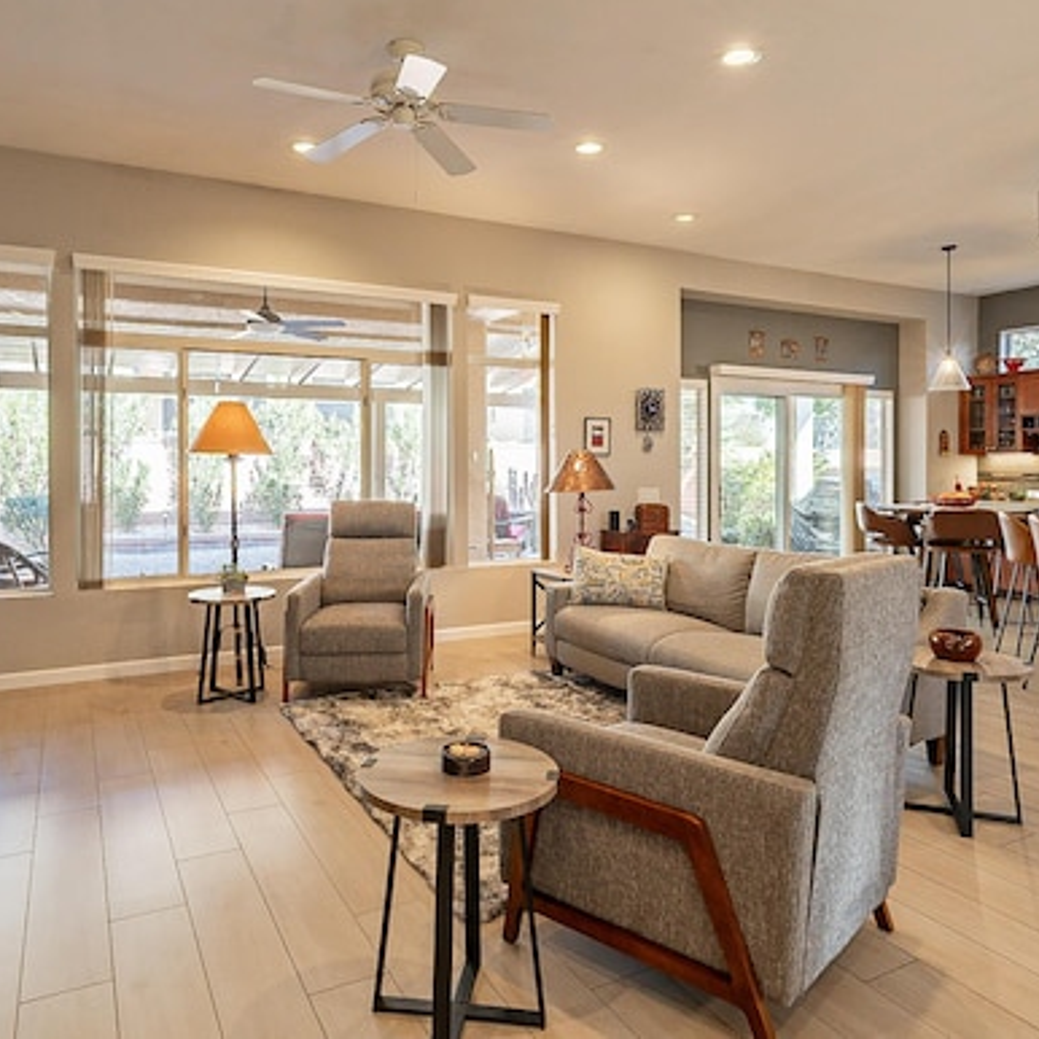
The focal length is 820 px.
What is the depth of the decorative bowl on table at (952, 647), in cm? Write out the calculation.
Endpoints: (928, 645), (983, 645)
Actual span ≈ 18.7 cm
Span in the image = 983 − 928 = 55 px
Distance = focal length × actual span ÷ span in the image = 820 × 18.7 ÷ 55 = 278.8 cm
